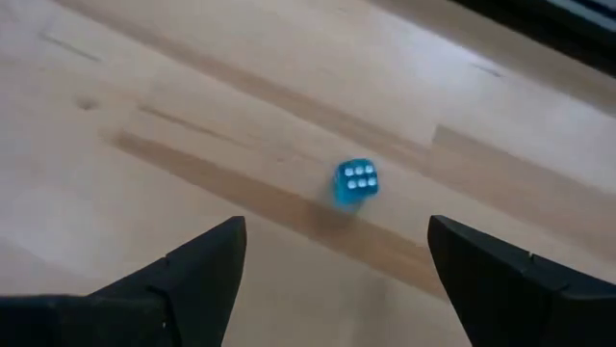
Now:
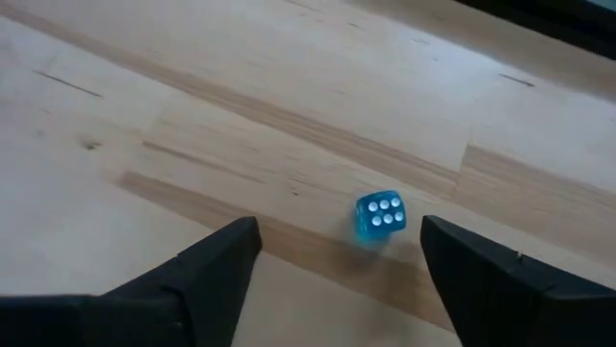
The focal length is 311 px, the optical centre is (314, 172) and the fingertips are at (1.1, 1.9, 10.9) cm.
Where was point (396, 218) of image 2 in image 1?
[369, 183]
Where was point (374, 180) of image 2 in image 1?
[353, 152]
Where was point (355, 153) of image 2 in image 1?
[337, 128]
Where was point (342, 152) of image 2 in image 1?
[325, 127]
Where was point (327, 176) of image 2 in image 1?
[311, 147]
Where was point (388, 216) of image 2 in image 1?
[362, 181]
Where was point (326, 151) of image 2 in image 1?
[310, 123]
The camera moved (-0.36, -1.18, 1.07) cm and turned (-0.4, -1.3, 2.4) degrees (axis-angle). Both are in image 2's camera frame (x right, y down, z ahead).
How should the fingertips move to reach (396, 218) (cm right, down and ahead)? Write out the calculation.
Same point in image 1: (369, 183)
Lens distortion: small
Corrected for the turn = (369, 183) rotated by (0.4, 1.3, -2.4) degrees = (377, 178)
Parallax in y = 178 - 218 = -40 px
Pixels from centre = 178 - 172 = 6 px
Depth = (focal length * move down - pixels from centre * move ahead) / parallax = (311 * (-1.18) - 6 * 1.07) / (-40) = (-366.98 - 6.42) / (-40) = -373.4 / (-40) = 9.3 cm
Right of the camera = (x - centre x) * depth / focal length = (396 - 314) * 9.3 / 311 = 2.5 cm
Down from the camera = (y - centre y) * depth / focal length = (218 - 172) * 9.3 / 311 = 1.4 cm
Offset = (right, down, depth) - fingertips = (2.5, 1.4, 9.3) - (1.1, 1.9, 10.9) = (1.4, -0.5, -1.6) cm
Would closing now pinch that exact spot? maybe
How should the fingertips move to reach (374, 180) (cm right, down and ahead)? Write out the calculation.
Same point in image 1: (353, 152)
Lens distortion: small
Corrected for the turn = (353, 152) rotated by (0.4, 1.3, -2.4) degrees = (359, 148)
Parallax in y = 148 - 180 = -32 px
Pixels from centre = 148 - 172 = -24 px
Depth = (focal length * move down - pixels from centre * move ahead) / parallax = (311 * (-1.18) - (-24) * 1.07) / (-32) = (-366.98 - (-25.68)) / (-32) = -341.3 / (-32) = 10.7 cm
Right of the camera = (x - centre x) * depth / focal length = (374 - 314) * 10.7 / 311 = 2.1 cm
Down from the camera = (y - centre y) * depth / focal length = (180 - 172) * 10.7 / 311 = 0.3 cm
Offset = (right, down, depth) - fingertips = (2.1, 0.3, 10.7) - (1.1, 1.9, 10.9) = (1.0, -1.6, -0.2) cm
Would closing now pinch that exact spot? maybe
